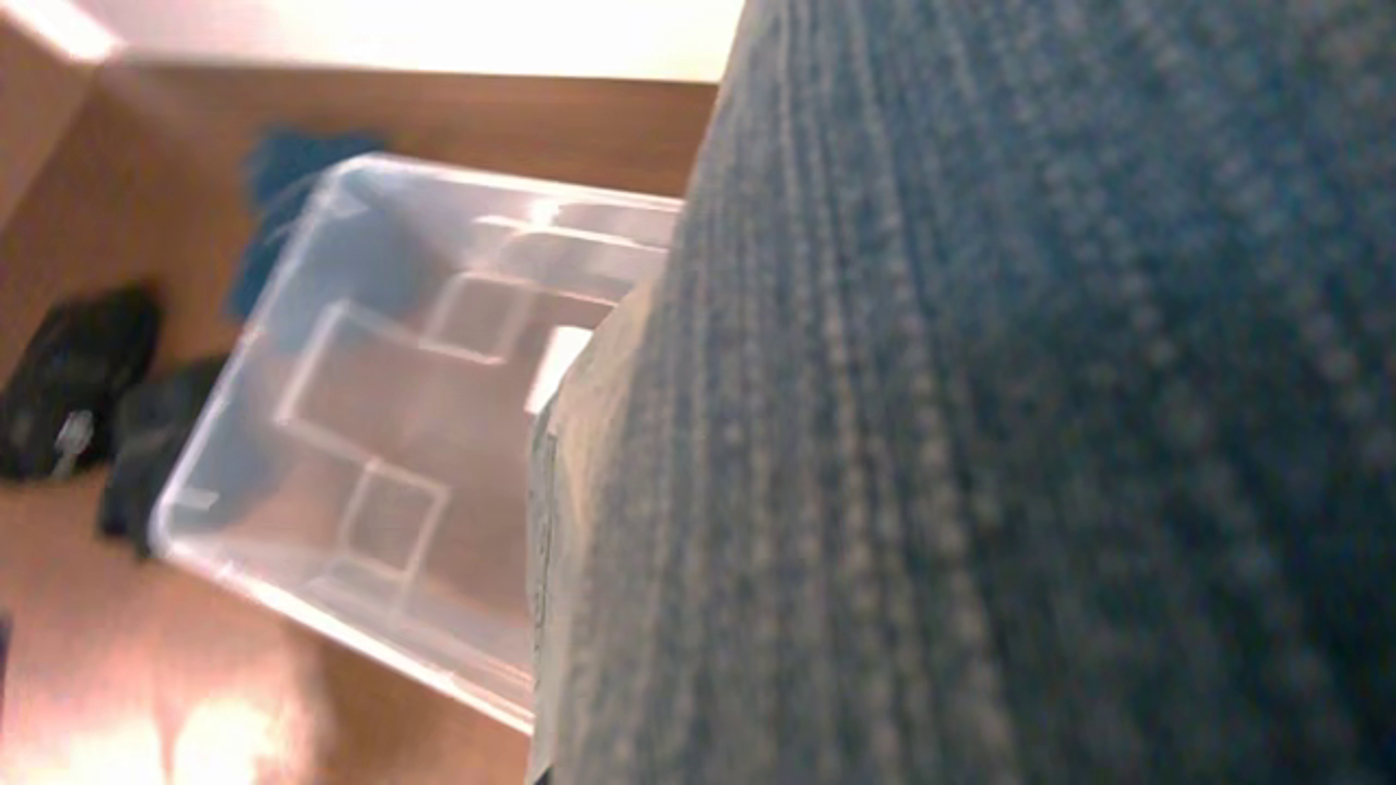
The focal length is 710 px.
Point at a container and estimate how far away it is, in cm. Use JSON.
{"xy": [345, 493], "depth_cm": 55.6}
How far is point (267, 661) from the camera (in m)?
0.529
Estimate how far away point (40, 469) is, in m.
0.609
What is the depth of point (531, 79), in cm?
65.8
